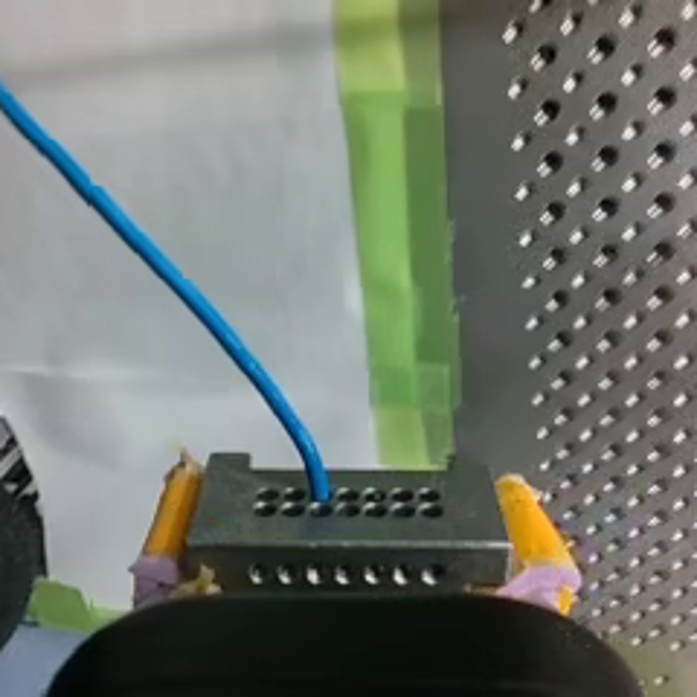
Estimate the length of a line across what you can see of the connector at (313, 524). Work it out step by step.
True size ≈ 4.1 cm
Edges: (193, 524), (503, 524)
Apparent size = 503 - 193 = 310 px
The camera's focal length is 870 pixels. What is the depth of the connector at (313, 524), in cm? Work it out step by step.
Distance = focal length × true size / apparent size = 870 × 4.1 / 310 = 11.5 cm
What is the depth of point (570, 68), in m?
0.32
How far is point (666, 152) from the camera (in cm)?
32.8
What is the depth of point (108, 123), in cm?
39.7
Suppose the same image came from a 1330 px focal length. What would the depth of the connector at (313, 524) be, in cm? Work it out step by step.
Distance = focal length × true size / apparent size = 1330 × 4.1 / 310 = 17.6 cm
